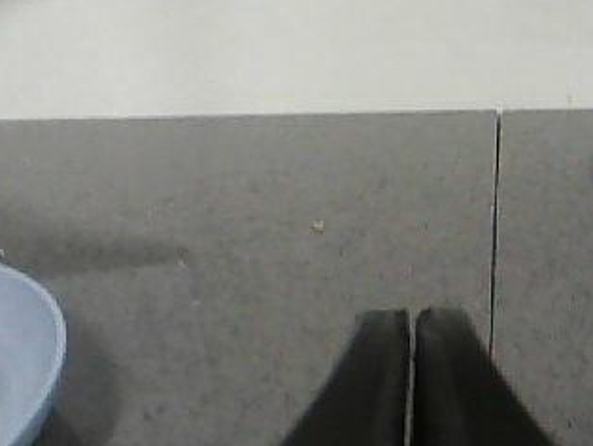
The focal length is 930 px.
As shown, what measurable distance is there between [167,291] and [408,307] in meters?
0.109

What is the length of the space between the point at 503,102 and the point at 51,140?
0.299 metres

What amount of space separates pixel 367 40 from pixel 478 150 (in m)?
0.121

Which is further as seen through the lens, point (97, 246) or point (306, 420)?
point (97, 246)

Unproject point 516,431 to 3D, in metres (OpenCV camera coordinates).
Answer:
(0.020, 0.019, 0.087)

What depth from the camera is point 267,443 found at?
1.052 feet

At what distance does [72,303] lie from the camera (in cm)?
42.8

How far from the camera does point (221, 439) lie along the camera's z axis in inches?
12.82

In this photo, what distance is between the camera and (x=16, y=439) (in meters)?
0.287

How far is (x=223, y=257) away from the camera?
1.493ft

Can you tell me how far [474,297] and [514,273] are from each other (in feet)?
0.093

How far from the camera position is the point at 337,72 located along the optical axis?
634 mm

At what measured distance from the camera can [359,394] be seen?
0.311ft

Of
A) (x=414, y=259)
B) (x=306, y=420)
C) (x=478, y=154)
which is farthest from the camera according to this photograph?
(x=478, y=154)

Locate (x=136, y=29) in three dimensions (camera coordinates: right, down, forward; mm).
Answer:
(-108, -133, 653)

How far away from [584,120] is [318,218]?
20.8cm

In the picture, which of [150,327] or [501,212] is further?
[501,212]

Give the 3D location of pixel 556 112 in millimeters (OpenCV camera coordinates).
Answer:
(171, -73, 604)

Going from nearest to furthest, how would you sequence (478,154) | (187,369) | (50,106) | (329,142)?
1. (187,369)
2. (478,154)
3. (329,142)
4. (50,106)

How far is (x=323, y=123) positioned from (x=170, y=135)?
10.0 cm

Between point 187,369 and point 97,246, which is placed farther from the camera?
point 97,246

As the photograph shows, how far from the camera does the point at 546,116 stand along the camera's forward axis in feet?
1.961

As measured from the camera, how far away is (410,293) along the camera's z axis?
0.402m
